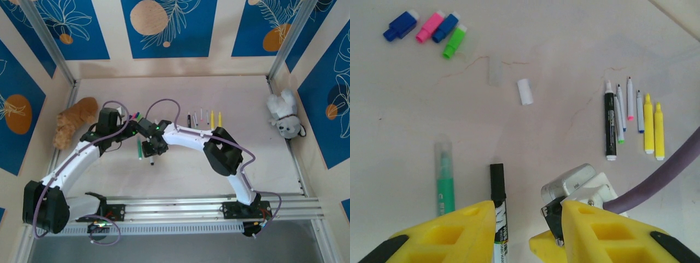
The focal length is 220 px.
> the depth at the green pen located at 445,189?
20.3 cm
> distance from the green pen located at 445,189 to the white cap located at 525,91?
14.4 cm
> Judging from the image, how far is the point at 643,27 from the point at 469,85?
44.9 cm
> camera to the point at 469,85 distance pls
24.3 cm
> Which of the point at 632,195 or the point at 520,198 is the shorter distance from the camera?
the point at 632,195
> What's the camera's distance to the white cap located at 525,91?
26.9 cm
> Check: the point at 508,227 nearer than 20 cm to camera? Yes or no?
no
